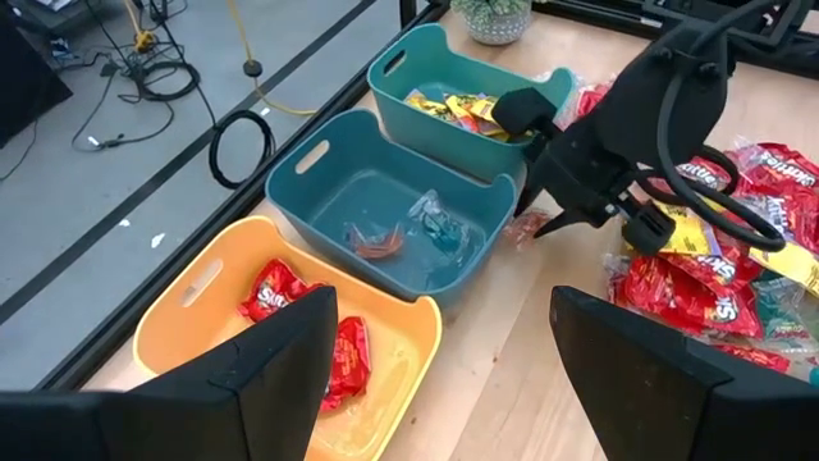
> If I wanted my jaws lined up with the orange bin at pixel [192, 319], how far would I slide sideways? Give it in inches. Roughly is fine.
Left 8 in
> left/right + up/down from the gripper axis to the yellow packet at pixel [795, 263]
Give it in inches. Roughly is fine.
Right 13 in, down 4 in
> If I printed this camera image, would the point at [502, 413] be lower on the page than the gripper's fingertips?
Yes
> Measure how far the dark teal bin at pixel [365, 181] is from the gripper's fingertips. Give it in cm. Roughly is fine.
Approximately 37 cm
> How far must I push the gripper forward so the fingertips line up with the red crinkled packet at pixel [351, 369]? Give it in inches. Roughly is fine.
Approximately 7 in
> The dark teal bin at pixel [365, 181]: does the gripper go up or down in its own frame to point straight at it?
Down
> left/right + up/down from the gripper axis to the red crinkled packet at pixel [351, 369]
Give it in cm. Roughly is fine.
Left 6 cm, down 17 cm
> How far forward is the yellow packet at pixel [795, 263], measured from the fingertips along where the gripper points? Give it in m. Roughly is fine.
Approximately 0.24 m
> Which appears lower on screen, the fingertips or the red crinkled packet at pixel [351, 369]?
The red crinkled packet at pixel [351, 369]
